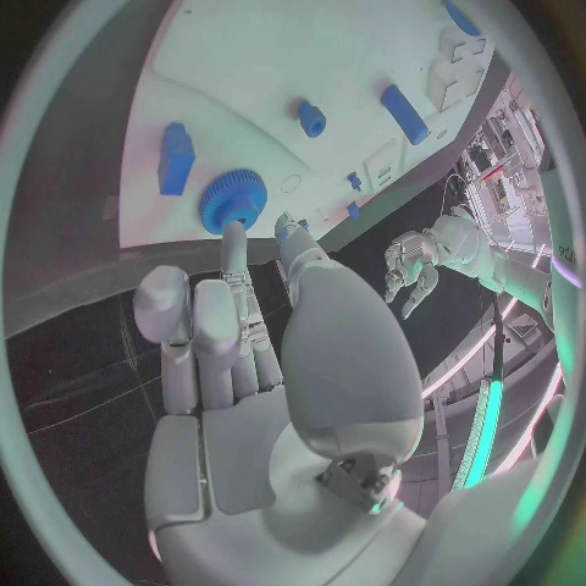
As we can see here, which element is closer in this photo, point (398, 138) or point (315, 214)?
point (398, 138)

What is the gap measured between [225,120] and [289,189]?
0.351ft

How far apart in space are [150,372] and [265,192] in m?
0.737

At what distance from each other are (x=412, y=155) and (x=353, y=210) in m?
0.141

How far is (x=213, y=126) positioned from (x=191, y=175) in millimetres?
33

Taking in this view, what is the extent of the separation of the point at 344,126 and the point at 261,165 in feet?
0.245

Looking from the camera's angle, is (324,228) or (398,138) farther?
(324,228)

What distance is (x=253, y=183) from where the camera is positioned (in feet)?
0.389

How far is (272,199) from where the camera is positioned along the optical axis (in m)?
0.173

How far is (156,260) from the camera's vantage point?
0.489 feet

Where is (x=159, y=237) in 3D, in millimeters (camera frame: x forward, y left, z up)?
(121, 117, 40)

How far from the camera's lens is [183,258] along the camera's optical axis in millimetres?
176

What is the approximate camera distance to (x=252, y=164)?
0.374ft

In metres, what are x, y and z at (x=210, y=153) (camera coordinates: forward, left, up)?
(0.087, 0.050, 0.073)

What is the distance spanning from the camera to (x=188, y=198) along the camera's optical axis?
0.356ft

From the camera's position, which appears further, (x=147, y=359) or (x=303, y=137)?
(x=147, y=359)

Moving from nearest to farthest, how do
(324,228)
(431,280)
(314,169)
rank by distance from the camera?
(314,169)
(431,280)
(324,228)

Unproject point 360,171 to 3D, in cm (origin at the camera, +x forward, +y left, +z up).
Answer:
(19.9, -10.6, 13.9)

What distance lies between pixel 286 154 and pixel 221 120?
0.063 m

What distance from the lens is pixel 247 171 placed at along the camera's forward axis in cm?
11.5

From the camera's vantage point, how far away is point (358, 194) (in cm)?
27.2

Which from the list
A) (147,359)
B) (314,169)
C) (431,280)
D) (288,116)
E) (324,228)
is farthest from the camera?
(147,359)

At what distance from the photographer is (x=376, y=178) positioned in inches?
8.76
